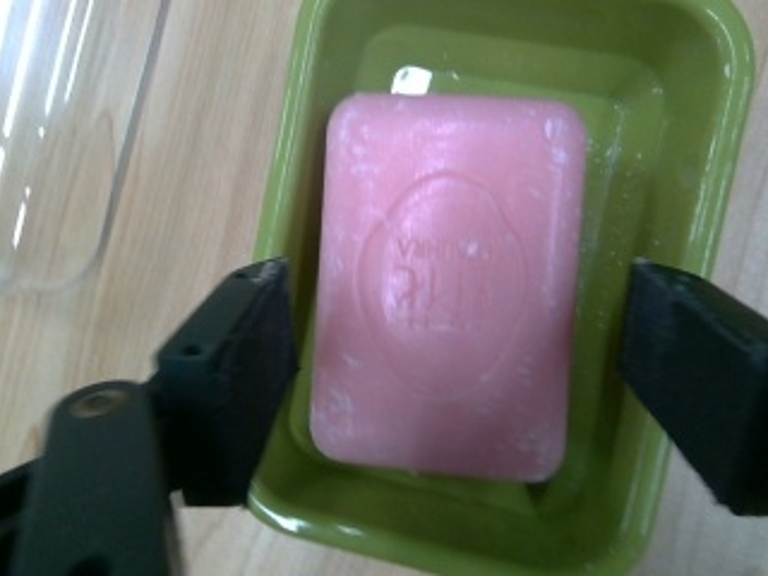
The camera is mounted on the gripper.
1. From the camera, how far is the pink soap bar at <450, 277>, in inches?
3.8 inches
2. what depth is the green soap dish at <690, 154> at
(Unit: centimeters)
10.4 centimeters
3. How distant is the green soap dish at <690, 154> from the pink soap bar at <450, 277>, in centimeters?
5.5 centimeters
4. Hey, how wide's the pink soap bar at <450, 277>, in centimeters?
5.0 centimeters
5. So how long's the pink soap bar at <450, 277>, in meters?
0.071 meters
